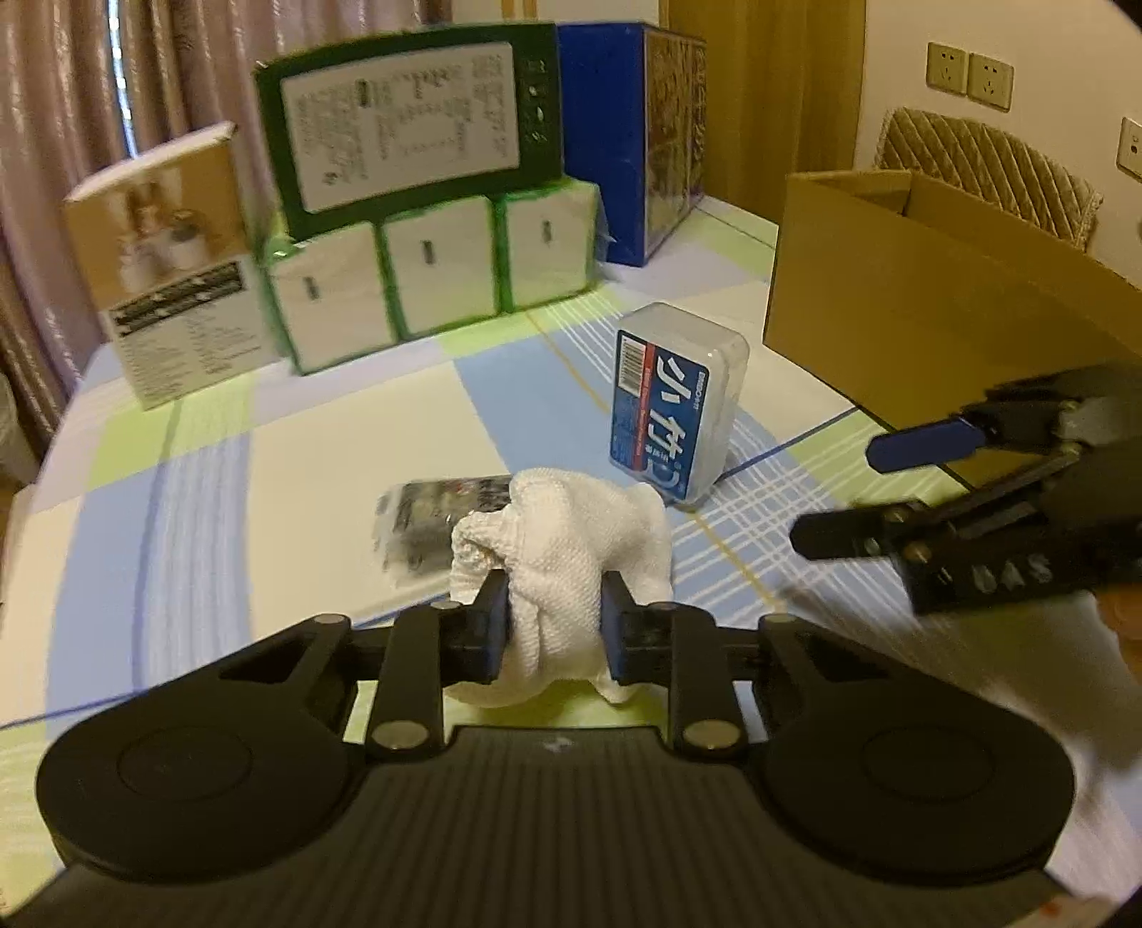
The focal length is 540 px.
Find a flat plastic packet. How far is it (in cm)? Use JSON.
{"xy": [436, 513], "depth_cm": 23.0}
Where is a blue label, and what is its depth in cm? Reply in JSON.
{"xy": [675, 402], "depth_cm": 22.5}
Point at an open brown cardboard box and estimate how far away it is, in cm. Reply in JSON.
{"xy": [928, 299], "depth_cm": 23.4}
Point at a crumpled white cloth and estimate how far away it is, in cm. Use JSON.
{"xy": [572, 543], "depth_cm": 13.8}
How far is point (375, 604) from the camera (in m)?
0.22
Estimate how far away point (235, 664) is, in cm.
7.1
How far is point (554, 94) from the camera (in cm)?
31.7
